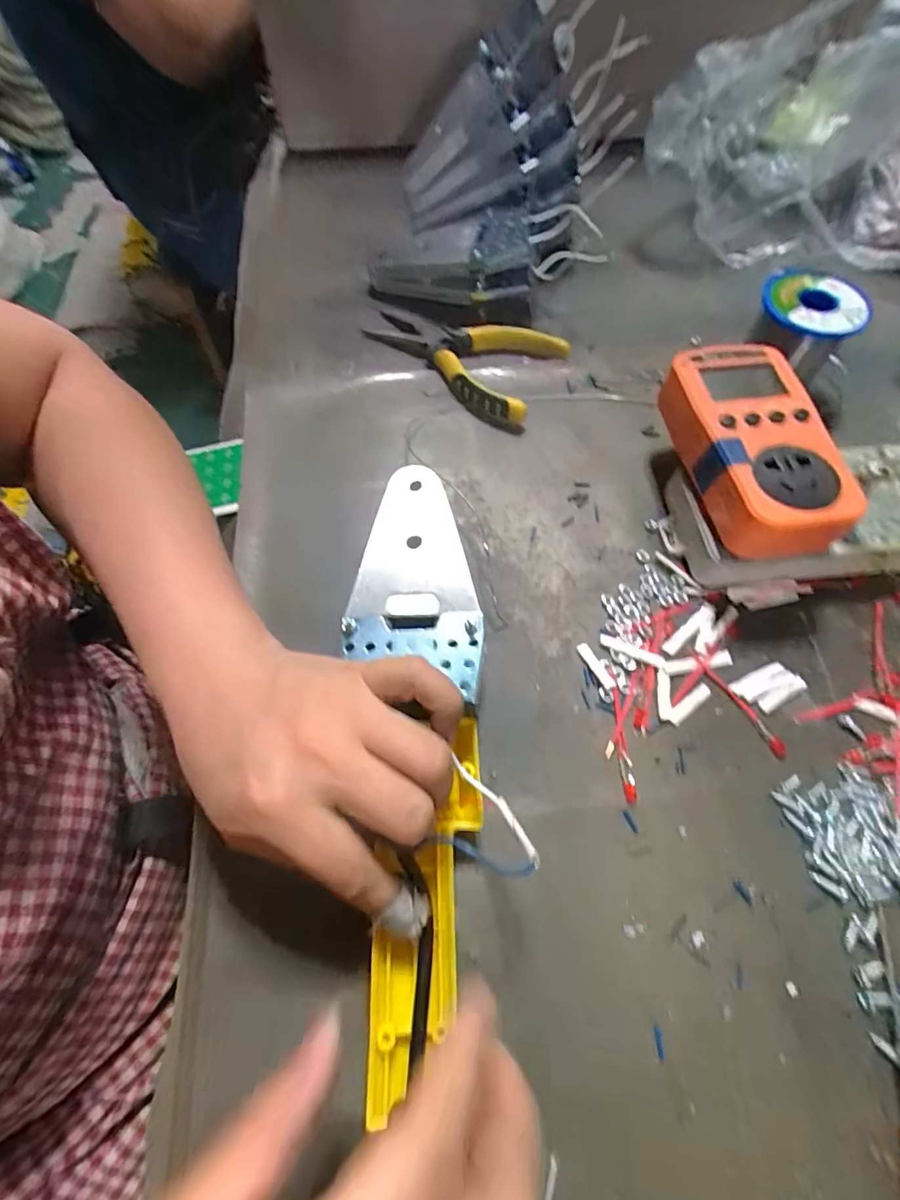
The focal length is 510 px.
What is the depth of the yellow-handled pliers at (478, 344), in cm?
38.1
